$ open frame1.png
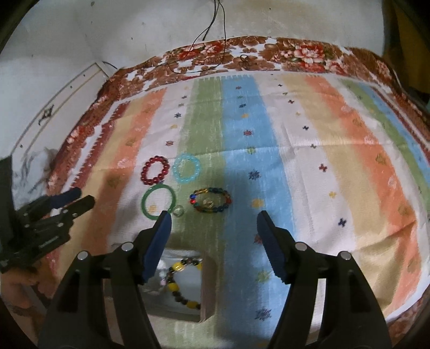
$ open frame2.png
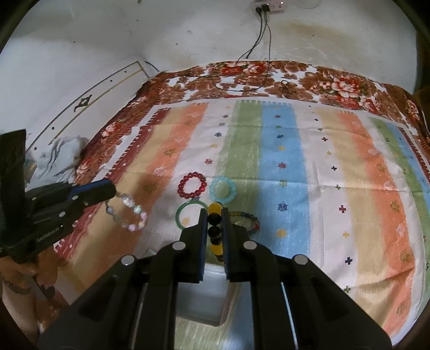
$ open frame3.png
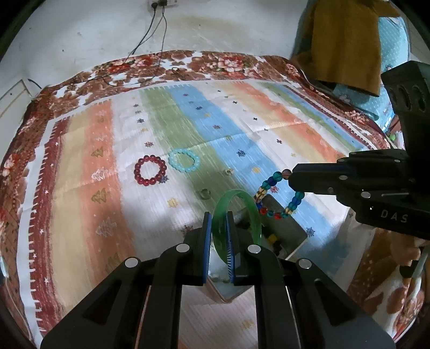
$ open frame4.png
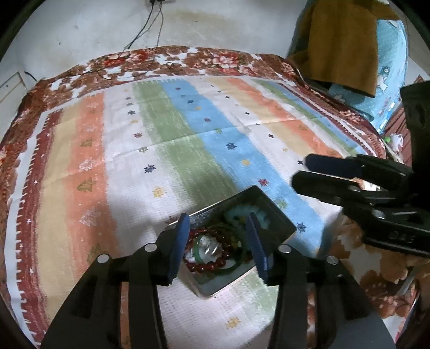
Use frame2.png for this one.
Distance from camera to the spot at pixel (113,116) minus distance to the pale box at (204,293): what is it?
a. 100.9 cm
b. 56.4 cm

b

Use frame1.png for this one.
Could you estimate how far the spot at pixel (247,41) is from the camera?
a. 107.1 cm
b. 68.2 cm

b

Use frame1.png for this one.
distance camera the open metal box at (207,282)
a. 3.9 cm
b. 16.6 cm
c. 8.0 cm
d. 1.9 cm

b

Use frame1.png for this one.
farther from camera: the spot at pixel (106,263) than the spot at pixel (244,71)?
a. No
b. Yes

a

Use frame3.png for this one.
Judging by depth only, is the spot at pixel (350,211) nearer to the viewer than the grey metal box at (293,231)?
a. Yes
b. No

b

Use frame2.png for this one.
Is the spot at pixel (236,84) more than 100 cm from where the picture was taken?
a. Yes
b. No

b

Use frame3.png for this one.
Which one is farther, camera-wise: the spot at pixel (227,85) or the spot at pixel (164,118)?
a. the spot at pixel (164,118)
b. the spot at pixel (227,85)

b

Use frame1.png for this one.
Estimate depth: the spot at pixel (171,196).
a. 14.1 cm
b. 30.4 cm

b

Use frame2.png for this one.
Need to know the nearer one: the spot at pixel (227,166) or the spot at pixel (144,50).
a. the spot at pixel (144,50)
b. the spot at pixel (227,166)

b

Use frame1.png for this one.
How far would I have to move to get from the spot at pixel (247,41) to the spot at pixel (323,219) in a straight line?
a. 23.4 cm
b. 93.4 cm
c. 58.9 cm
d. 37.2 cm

b

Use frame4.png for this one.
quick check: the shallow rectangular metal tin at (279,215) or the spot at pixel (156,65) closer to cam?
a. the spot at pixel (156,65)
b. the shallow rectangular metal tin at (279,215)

b

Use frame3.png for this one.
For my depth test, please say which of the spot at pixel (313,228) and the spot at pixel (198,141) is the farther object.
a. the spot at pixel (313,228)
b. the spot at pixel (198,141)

b

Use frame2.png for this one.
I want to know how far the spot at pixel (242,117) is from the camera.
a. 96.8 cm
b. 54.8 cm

b

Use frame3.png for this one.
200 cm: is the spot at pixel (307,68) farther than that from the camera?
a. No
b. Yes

a

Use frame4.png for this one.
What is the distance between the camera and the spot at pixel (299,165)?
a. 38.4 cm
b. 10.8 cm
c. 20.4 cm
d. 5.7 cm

a

